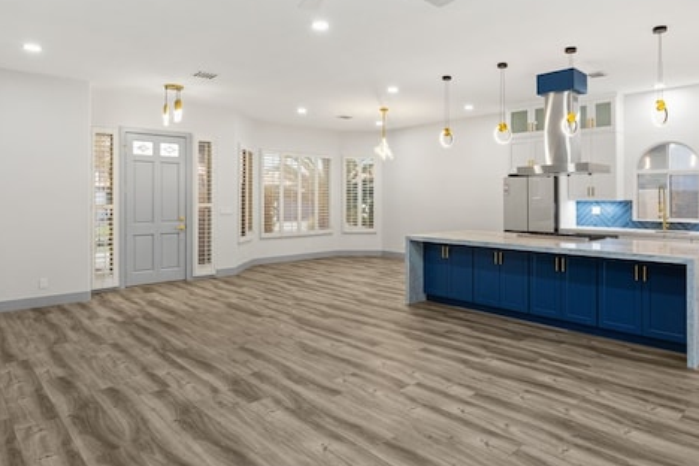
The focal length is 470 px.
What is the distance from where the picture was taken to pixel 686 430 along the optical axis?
2.65 meters

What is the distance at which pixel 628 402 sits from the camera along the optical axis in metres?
3.05

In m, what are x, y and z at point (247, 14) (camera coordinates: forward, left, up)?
(4.17, 0.90, 1.95)

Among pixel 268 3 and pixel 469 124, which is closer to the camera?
pixel 268 3

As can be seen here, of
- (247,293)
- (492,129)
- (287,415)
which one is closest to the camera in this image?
(287,415)

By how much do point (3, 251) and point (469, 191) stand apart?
7.34 meters

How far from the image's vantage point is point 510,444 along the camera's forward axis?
263 centimetres

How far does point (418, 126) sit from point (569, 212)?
4.07 metres

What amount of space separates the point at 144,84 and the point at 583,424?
22.3 feet

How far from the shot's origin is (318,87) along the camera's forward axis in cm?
679

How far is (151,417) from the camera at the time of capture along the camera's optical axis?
10.5ft

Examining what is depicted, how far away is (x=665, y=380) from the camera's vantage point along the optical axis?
3.39 m

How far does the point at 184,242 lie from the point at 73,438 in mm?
5535

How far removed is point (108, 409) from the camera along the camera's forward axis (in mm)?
3353

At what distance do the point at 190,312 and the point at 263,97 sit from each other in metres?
3.56

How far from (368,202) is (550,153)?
6.03m

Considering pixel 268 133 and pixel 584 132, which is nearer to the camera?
pixel 584 132

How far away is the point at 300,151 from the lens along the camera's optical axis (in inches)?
415

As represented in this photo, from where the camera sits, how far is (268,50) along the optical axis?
5.15 m

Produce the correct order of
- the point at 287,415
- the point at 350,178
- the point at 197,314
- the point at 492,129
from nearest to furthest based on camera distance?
the point at 287,415 → the point at 197,314 → the point at 492,129 → the point at 350,178

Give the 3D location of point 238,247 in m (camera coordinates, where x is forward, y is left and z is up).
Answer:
(9.05, 2.02, -0.24)

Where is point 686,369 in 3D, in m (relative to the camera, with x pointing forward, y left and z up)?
(3.58, -2.70, -1.10)

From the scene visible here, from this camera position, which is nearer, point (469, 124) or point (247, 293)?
point (247, 293)
